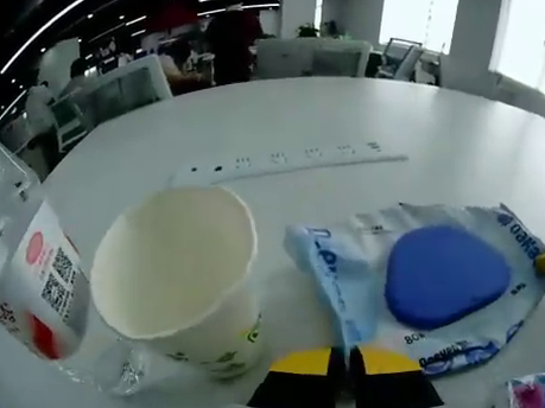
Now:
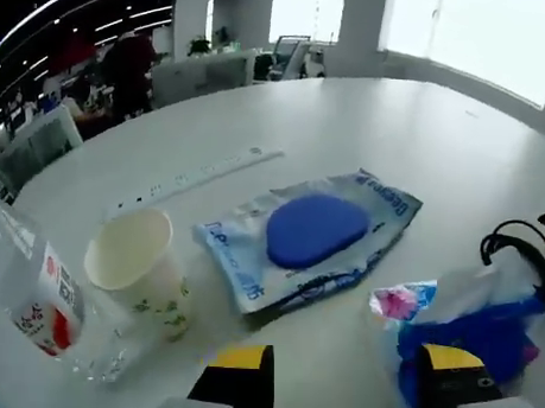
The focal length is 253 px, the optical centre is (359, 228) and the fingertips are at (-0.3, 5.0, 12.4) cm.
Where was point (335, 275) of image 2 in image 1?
[467, 348]
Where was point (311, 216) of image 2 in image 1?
[447, 255]
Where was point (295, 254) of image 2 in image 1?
[421, 306]
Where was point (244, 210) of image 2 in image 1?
[363, 222]
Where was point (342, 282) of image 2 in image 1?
[475, 359]
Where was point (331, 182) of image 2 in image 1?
[471, 213]
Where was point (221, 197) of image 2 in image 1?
[329, 194]
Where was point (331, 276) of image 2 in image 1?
[463, 349]
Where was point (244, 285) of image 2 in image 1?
[352, 341]
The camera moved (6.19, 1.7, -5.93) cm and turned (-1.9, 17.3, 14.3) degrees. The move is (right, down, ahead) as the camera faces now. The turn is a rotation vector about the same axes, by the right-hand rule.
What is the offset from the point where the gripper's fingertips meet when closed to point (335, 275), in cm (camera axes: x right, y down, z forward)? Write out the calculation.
Same point in image 1: (467, 348)
Lens distortion: too large to triangulate
Estimated depth: about 21.2 cm
Right of the camera = (x - centre x) * depth / focal length = (335 - 359) * 21.2 / 253 = -2.0 cm
Down from the camera = (y - centre y) * depth / focal length = (275 - 228) * 21.2 / 253 = 3.9 cm
Offset = (right, down, depth) - fingertips = (-2.0, 3.9, 21.2) - (-0.3, 5.0, 12.4) = (-1.7, -1.1, 8.8) cm
Between the fingers? no
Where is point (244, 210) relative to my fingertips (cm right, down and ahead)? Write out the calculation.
Same point in image 1: (363, 222)
Lens distortion: too large to triangulate
Estimated depth: about 25.8 cm
Right of the camera: about -12.7 cm
Down from the camera: about -2.0 cm
Offset = (right, down, depth) - fingertips = (-12.7, -2.0, 25.8) - (-0.3, 5.0, 12.4) = (-12.4, -7.0, 13.4) cm
Between the fingers? no
